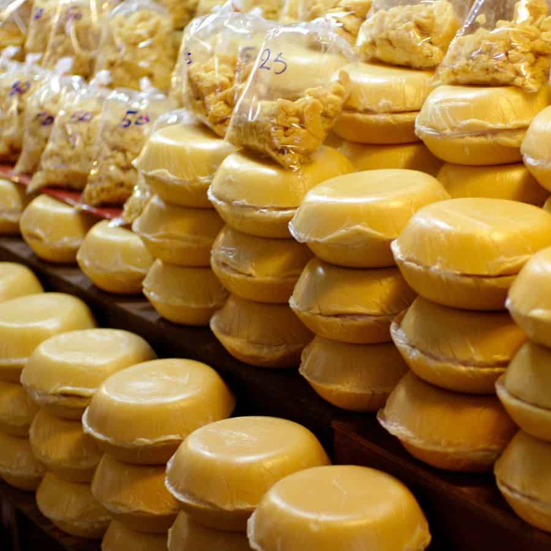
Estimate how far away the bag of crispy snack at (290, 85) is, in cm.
187.3
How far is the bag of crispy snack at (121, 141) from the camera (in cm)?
264.1
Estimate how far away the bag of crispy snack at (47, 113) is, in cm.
301.0
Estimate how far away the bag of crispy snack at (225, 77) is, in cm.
213.3
